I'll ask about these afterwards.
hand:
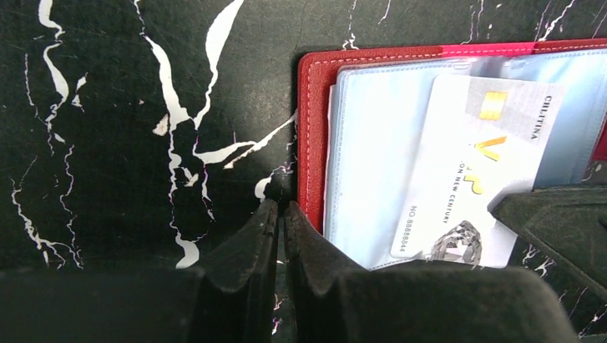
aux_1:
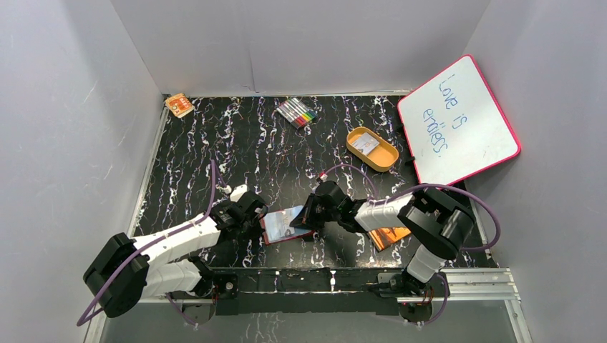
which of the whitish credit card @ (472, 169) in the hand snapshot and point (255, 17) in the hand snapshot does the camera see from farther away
the whitish credit card @ (472, 169) in the hand snapshot
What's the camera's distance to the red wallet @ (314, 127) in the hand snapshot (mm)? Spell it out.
one hundred thirty-five millimetres
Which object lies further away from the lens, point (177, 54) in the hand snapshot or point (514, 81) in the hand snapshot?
point (514, 81) in the hand snapshot
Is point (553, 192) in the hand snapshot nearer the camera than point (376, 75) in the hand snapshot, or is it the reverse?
point (376, 75) in the hand snapshot
